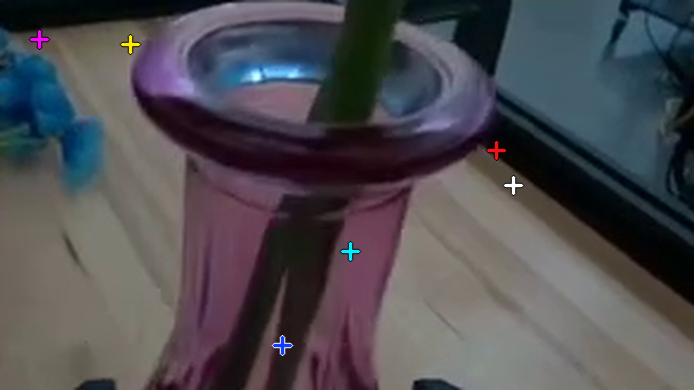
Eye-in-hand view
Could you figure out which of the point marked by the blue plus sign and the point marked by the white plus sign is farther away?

the point marked by the white plus sign

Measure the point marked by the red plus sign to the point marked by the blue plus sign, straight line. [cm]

30.6cm

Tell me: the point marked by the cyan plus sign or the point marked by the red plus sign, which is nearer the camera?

the point marked by the cyan plus sign

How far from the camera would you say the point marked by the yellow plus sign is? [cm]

42.8cm

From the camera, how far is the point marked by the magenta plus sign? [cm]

41.7cm

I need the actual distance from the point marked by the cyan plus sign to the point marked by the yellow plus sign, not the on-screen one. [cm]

38.1cm

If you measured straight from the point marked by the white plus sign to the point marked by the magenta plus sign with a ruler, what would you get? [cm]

26.4cm

